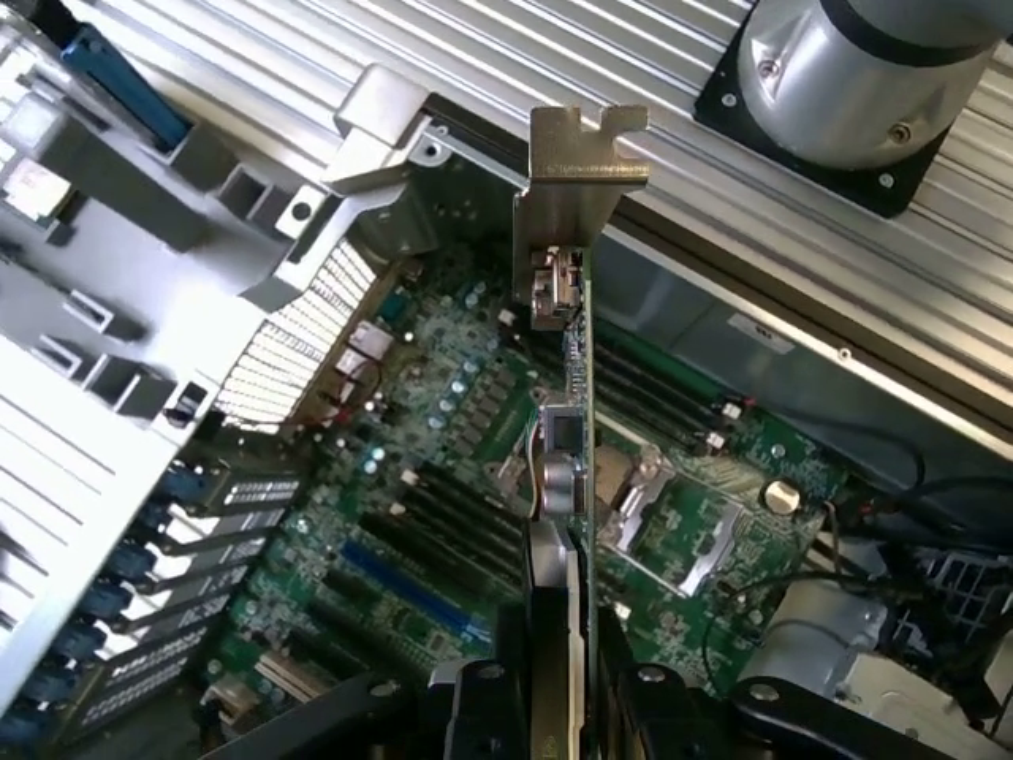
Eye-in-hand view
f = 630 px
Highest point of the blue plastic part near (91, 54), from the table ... 13.1 cm
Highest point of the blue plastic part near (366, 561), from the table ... 2.9 cm
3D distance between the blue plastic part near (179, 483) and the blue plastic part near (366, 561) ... 13.6 cm
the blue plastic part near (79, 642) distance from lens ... 26.8 cm
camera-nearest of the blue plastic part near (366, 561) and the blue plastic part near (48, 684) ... the blue plastic part near (48, 684)
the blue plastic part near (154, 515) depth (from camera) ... 28.0 cm
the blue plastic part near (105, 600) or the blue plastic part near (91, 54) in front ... the blue plastic part near (105, 600)
